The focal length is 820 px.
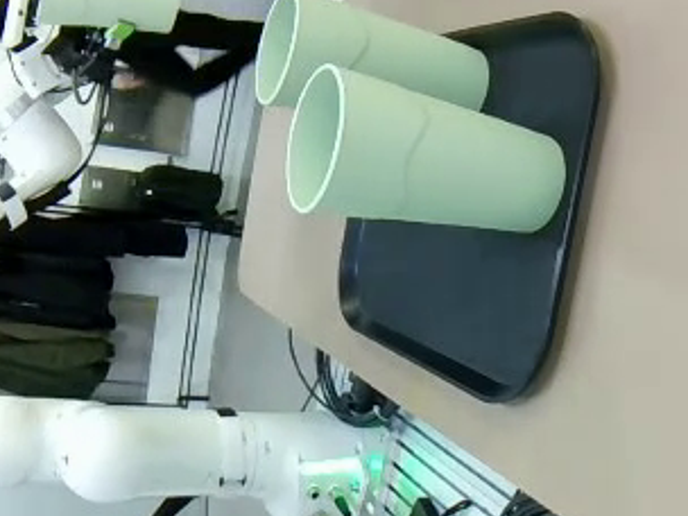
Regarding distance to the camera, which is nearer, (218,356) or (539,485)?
(539,485)

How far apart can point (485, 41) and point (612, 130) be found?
6.94 inches

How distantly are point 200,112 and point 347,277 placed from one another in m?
3.766

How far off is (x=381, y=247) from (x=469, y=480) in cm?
26.6

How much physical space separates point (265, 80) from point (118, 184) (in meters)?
3.784

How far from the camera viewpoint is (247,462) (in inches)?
39.03

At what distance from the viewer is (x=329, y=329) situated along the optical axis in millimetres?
832

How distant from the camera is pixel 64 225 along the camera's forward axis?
386.3 cm

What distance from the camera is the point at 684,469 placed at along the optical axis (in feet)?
1.255

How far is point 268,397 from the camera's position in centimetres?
374.5

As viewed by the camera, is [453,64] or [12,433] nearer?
[453,64]

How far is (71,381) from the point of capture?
13.322 feet

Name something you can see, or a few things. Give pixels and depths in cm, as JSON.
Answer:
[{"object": "tray", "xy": [478, 317], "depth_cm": 58.2}]

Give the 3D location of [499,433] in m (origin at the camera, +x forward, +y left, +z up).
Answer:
(0.539, -0.104, -0.118)

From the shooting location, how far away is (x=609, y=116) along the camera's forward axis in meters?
0.478

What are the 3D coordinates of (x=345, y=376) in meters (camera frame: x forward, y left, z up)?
(1.067, -0.001, -0.154)

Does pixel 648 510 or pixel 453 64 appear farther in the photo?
pixel 453 64

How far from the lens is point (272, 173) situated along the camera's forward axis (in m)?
1.086
